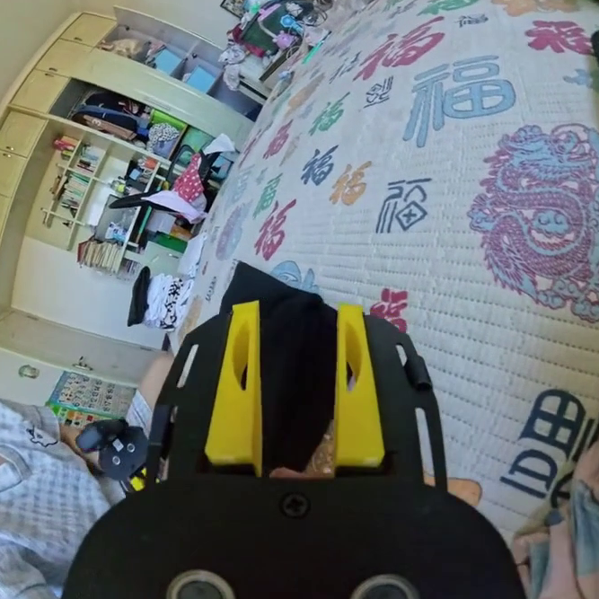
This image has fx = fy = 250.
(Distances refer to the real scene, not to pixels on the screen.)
How far is it from the spot at pixel (232, 497) over to the spot at pixel (487, 144)? approximately 11.4 in
Calculate the distance from the spot at pixel (435, 241) to the spot at pixel (93, 215). approximately 128.5 in
Can you measure the spot at pixel (349, 238) to the spot at pixel (371, 263)? approximately 2.0 in
Which of the spot at pixel (435, 241) and the spot at pixel (349, 238) is at the greater distance from the camera? the spot at pixel (349, 238)
